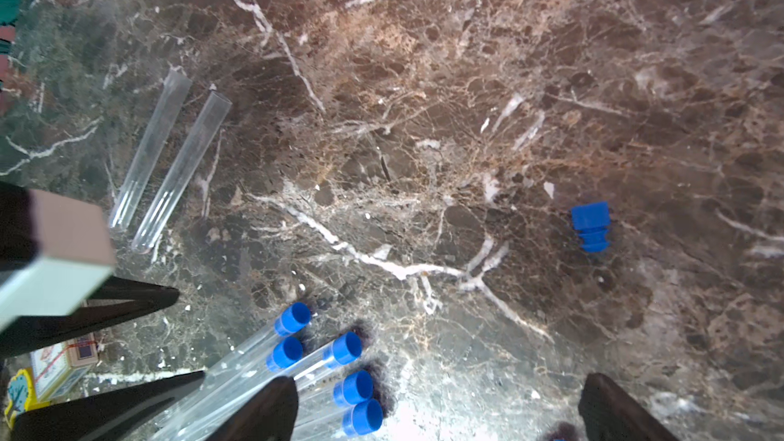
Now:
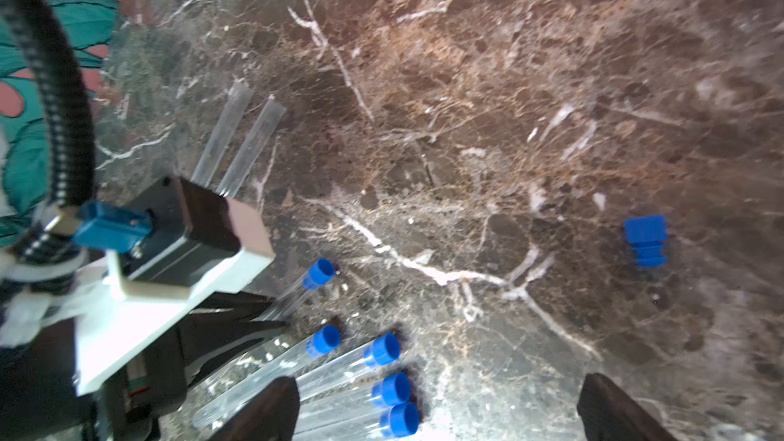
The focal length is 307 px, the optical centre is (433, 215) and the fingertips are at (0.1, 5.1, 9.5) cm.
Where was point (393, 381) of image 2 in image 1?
[354, 379]
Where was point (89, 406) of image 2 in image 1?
out of view
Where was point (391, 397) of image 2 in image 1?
[352, 395]
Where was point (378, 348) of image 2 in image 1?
[339, 347]
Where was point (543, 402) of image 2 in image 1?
[501, 387]
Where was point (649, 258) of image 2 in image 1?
[594, 243]
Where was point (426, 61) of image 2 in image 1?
[377, 49]
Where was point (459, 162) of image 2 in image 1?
[414, 154]
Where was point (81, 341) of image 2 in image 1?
out of view
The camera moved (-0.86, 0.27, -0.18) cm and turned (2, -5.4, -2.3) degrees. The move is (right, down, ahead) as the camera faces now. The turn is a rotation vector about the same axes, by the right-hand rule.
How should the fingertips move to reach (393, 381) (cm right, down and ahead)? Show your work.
Match in image 1: (354, 379)
Lens distortion: small, but non-square pixels can throw off triangulation
Depth ≈ 17.6 cm
Right of the camera ≈ -2.3 cm
Down from the camera ≈ 8.9 cm
Offset = (right, down, depth) - fingertips = (-2.3, 8.9, 17.6) - (0.1, 5.1, 9.5) = (-2.4, 3.8, 8.1) cm
Between the fingers? no
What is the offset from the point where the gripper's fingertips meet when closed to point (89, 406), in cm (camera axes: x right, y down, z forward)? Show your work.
Match in image 1: out of view, so can't triangulate
Depth ≈ 13.0 cm
Right of the camera ≈ -14.6 cm
Down from the camera ≈ 7.5 cm
Offset = (right, down, depth) - fingertips = (-14.6, 7.5, 13.0) - (0.1, 5.1, 9.5) = (-14.7, 2.4, 3.5) cm
Between the fingers? no
